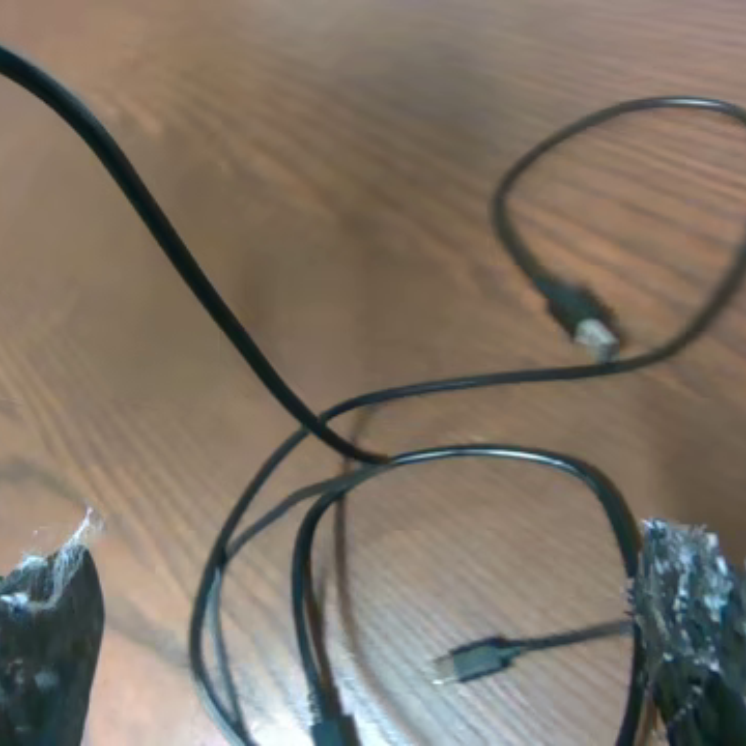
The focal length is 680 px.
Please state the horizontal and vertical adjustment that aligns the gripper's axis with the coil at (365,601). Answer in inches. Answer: right 0.2, then down 4.3
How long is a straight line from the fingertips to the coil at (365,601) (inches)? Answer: 6.3
